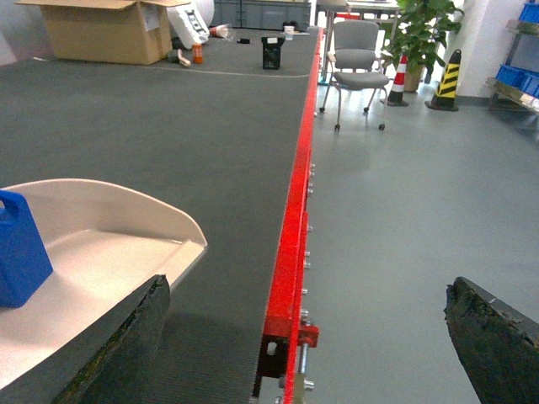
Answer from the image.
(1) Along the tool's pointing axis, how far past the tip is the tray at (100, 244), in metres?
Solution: Approximately 0.195 metres
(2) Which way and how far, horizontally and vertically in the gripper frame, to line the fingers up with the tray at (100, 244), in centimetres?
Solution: 18.6 centimetres left / 12.9 centimetres down
